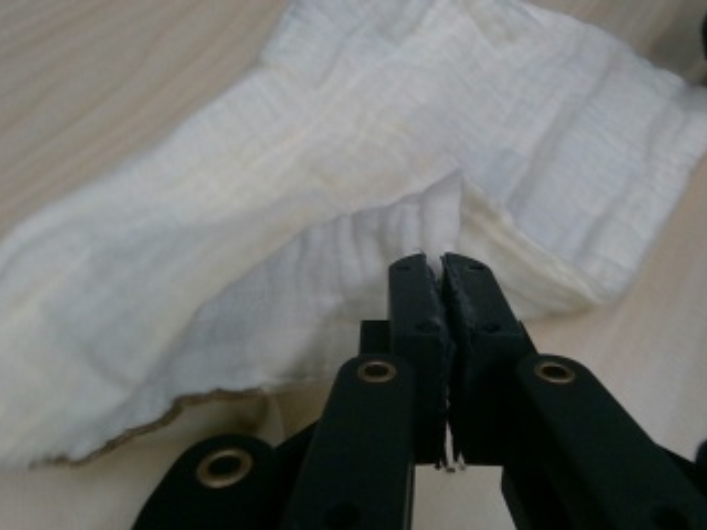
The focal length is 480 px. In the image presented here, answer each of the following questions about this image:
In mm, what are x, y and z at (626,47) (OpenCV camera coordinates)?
(146, -117, 243)

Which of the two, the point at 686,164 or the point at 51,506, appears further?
the point at 686,164

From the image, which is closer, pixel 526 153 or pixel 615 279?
pixel 615 279

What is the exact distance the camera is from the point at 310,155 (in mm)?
192

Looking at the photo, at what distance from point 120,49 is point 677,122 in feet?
0.858

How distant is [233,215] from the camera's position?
17.2 centimetres

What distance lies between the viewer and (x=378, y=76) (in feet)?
0.723

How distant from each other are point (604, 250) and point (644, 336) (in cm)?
3.6

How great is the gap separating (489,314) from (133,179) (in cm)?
12.6

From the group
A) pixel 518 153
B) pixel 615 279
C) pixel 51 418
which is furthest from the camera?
pixel 518 153

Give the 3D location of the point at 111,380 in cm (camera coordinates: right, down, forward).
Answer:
(-5.9, 2.9, 12.2)

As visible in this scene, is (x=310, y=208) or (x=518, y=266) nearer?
(x=518, y=266)

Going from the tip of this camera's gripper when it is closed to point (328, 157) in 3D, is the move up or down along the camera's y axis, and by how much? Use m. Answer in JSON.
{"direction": "up", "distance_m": 0.050}

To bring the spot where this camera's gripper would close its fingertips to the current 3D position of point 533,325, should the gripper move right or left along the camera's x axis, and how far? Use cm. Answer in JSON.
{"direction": "right", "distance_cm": 4.4}

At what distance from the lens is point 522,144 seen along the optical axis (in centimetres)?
20.6

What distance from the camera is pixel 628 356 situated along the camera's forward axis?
16.1 cm

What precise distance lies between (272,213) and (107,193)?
5.3 cm

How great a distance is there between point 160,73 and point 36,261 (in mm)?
122

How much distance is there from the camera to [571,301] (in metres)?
0.163

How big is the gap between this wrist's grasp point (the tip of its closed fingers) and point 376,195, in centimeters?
8.5

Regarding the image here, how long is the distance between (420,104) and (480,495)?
6.32 inches

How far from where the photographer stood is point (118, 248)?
5.61 inches

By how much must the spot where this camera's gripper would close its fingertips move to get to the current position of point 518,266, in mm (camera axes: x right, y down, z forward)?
(33, -6, 39)

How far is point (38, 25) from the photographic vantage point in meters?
0.227

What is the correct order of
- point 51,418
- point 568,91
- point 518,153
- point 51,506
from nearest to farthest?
1. point 51,418
2. point 51,506
3. point 518,153
4. point 568,91

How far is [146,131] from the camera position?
201 mm

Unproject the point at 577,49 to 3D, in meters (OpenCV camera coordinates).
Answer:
(0.117, -0.113, 0.240)
